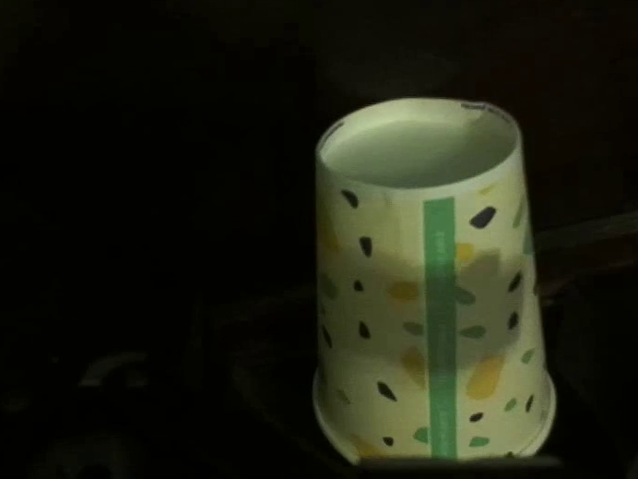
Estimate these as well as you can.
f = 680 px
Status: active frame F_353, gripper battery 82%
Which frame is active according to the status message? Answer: F_353
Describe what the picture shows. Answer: A pale paper cup with a green vertical stripe and scattered yellow, green and dark spots stands upside down in front of a very dark background.
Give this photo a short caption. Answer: Upside-down patterned paper cup
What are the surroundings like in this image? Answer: Very dark, mostly black
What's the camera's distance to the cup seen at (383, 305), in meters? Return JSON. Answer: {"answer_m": 0.213}
